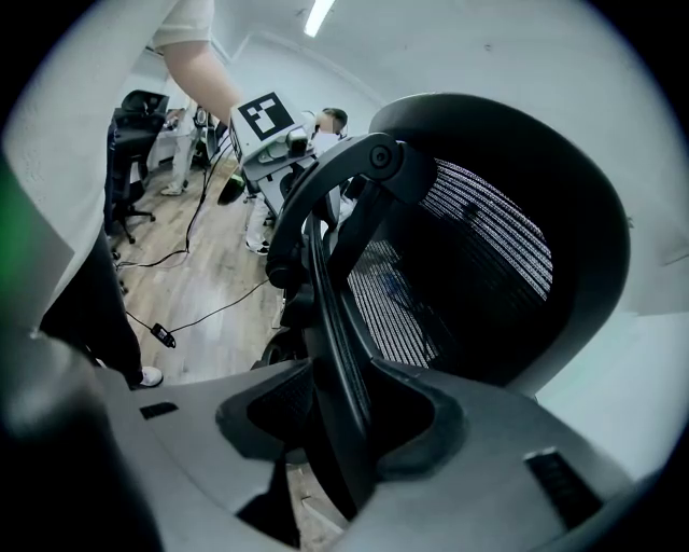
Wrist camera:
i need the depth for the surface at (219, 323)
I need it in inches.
35.4 in.

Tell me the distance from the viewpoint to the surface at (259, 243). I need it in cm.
141.5 cm.

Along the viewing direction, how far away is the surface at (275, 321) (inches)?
45.9 in.

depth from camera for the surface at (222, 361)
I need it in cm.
76.5 cm.

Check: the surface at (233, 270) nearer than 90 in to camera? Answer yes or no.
Yes.

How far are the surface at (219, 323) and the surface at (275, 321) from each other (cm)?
40.3 cm.

